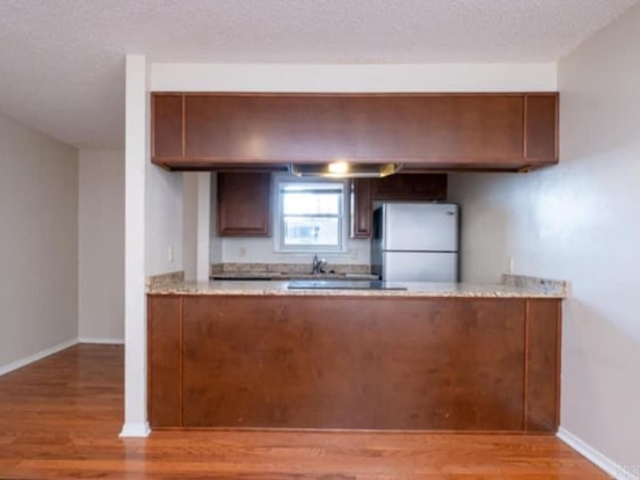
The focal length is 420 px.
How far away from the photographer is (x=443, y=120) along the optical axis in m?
2.62

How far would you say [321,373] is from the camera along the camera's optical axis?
8.44 ft

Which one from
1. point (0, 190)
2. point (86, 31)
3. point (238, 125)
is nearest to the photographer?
point (86, 31)

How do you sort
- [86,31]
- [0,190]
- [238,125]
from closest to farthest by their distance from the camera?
[86,31] < [238,125] < [0,190]

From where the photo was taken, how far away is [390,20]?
211 cm

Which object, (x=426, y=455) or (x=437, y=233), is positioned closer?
(x=426, y=455)

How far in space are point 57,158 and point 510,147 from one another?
4279mm

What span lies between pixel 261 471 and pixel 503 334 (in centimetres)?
159

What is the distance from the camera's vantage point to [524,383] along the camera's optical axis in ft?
8.43

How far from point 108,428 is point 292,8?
8.60 feet

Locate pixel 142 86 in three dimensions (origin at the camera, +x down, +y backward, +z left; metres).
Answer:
(-0.91, -2.48, 1.06)

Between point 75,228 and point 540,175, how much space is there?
4.59 meters

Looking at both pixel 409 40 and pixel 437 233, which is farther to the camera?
pixel 437 233

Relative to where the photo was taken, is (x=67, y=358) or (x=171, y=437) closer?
(x=171, y=437)

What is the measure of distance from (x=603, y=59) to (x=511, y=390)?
190 cm

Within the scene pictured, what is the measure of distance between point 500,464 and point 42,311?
165 inches

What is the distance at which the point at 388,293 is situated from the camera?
2564 millimetres

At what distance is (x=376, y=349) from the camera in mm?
2574

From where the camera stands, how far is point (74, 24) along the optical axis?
2.10m

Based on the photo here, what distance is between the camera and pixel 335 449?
7.76ft

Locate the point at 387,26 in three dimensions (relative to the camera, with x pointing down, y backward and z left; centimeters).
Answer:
(-110, -217, -35)

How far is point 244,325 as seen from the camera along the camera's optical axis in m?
2.56

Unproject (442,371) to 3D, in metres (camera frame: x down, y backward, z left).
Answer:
(0.80, -2.57, -0.74)
